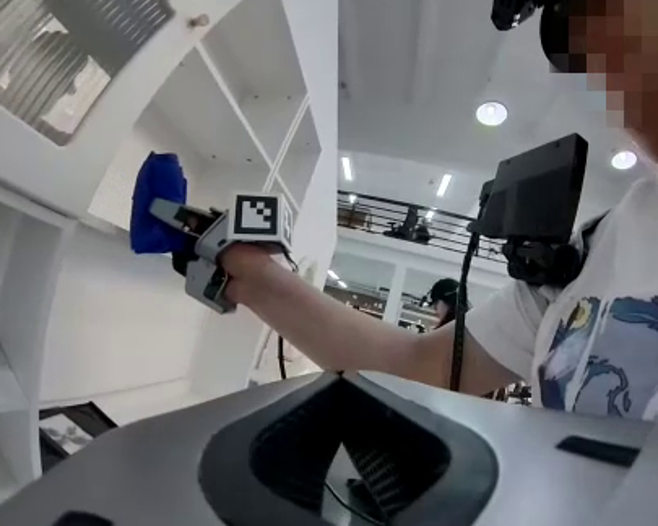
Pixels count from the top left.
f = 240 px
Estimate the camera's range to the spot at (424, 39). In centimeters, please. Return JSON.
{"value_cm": 333.2}
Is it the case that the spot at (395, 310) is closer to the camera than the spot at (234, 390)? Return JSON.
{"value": false}
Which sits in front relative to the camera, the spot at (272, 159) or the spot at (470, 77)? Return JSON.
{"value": "spot at (272, 159)"}
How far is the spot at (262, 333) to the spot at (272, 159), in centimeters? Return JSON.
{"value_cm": 60.0}
